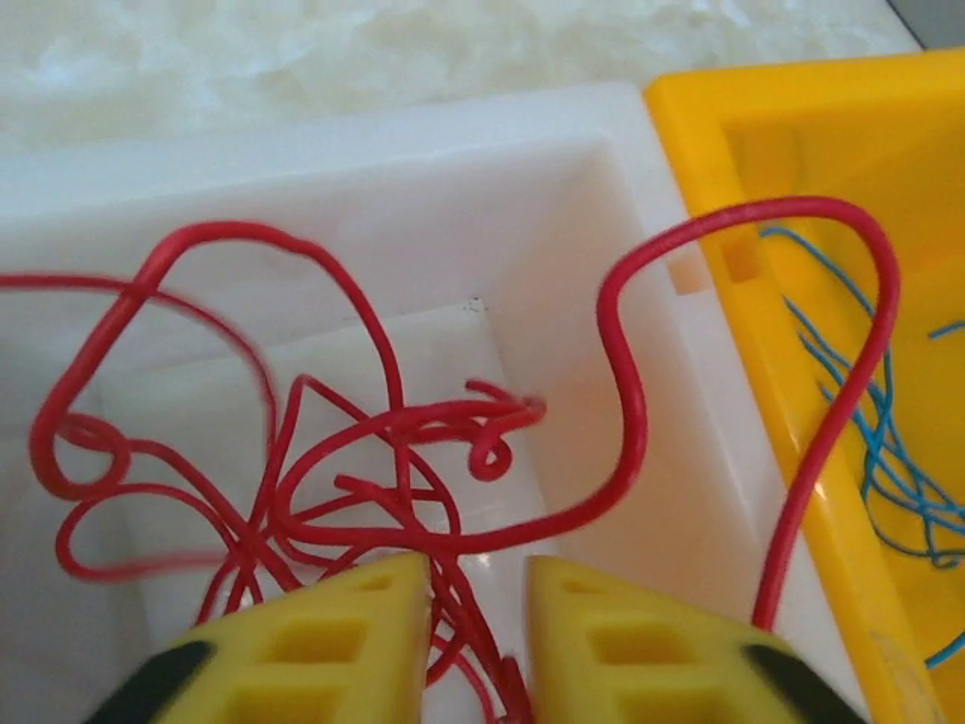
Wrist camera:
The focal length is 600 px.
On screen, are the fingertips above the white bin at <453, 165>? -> No.
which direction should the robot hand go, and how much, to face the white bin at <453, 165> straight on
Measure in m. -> 0.004 meters to the left / 0.060 meters up.
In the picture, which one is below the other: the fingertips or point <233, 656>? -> Point <233, 656>.
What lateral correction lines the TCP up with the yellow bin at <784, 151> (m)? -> 0.062 meters to the right.
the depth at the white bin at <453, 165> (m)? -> About 0.090 meters.
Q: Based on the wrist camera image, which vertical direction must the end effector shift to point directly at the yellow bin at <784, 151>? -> Up.
